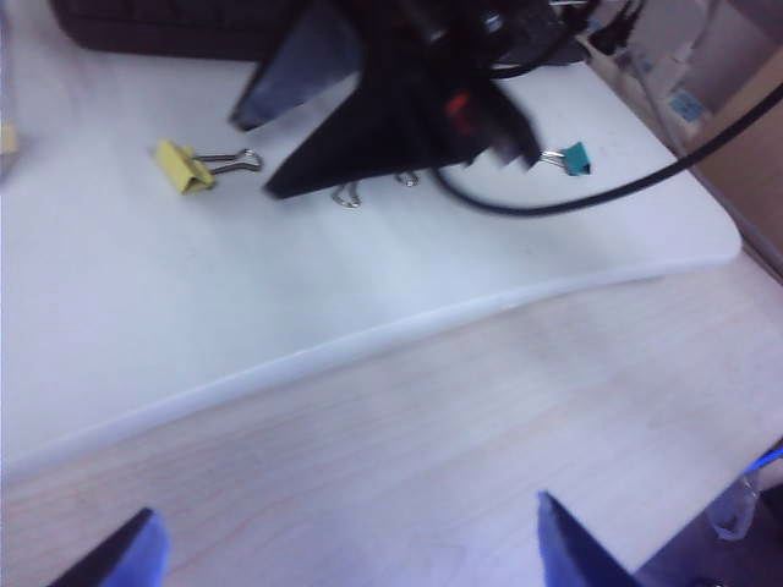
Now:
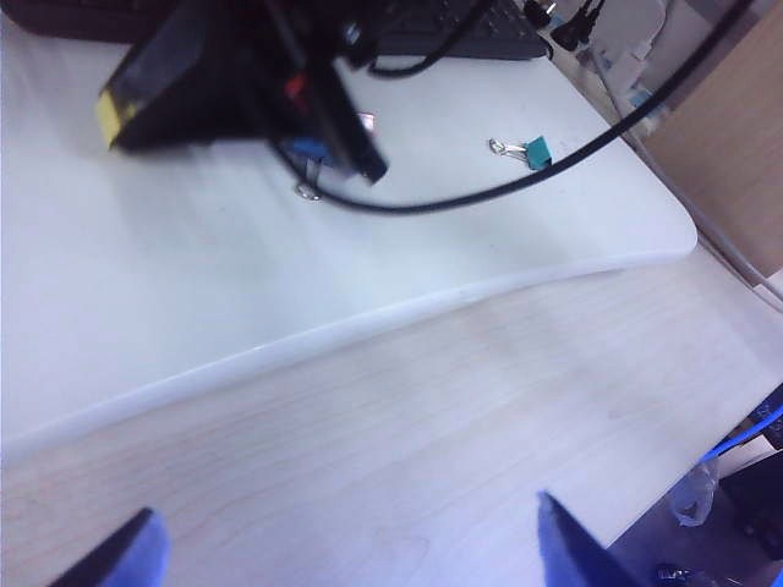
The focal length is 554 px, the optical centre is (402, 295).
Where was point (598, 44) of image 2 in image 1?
[637, 48]
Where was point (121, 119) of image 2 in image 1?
moved
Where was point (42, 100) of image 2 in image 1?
[94, 112]
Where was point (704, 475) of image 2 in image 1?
[744, 487]
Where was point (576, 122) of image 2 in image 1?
[616, 127]
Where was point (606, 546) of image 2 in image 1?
[641, 559]
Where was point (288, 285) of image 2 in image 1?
[328, 292]
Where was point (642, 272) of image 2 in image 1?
[684, 279]
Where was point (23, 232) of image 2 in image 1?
[78, 240]
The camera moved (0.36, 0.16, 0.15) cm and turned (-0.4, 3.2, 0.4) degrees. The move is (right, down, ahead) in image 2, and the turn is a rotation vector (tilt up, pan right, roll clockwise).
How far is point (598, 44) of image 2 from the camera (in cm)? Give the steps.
Match in image 1: (637, 48)
Lens distortion: small
Without the rotation = (637, 48) rotated by (0.4, -3.2, -0.4) degrees = (600, 47)
Parallax in y = 47 - 44 = 3 px, too small to triangulate
Depth by eye ≈ 69.6 cm
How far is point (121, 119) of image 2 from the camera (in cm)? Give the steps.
Match in image 1: it moved, so can't triangulate
Depth by eye ≈ 23.0 cm
